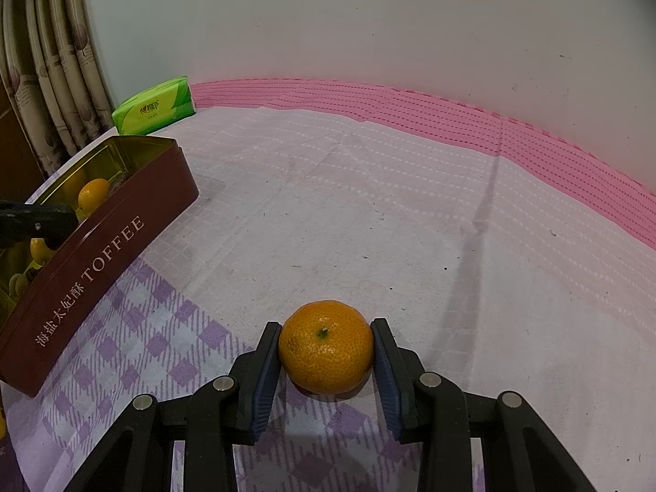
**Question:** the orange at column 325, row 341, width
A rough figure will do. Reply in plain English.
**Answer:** It measures about 35 millimeters.

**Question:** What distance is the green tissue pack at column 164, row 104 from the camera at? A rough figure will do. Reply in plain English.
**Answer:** Approximately 321 millimeters.

